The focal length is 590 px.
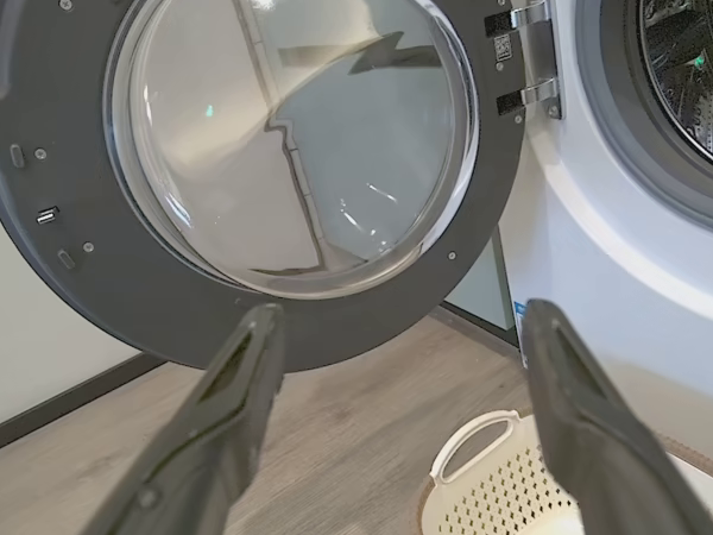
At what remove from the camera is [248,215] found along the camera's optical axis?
1.594ft

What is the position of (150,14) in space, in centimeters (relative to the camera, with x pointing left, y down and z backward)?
(14.6, -17.9, -40.8)

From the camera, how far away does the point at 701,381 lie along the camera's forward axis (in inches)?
22.40

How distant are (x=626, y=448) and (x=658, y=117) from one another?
1.888ft

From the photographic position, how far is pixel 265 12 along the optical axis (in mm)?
430

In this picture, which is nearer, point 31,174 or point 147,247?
point 31,174

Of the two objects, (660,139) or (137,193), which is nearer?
(137,193)

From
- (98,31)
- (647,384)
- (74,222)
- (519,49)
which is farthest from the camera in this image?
(647,384)

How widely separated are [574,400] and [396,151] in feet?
1.51

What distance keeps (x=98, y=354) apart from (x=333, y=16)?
0.92 m

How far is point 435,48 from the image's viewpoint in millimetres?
486

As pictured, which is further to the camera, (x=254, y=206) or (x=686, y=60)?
(x=686, y=60)

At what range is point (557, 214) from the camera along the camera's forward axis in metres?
0.63

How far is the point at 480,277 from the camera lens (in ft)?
2.75

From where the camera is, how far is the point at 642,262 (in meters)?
0.57

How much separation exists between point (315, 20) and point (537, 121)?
0.914 feet

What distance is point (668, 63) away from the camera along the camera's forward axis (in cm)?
63.2

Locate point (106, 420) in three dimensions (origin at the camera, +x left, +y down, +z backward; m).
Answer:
(0.449, 0.274, -1.095)

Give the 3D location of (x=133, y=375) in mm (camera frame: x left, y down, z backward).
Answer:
(437, 211, -1191)

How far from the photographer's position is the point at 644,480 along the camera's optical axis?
0.06 metres

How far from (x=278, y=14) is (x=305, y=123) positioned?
88mm

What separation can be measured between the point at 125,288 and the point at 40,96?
0.15 m

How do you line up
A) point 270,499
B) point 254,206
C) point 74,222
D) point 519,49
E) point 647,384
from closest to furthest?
1. point 74,222
2. point 254,206
3. point 519,49
4. point 647,384
5. point 270,499
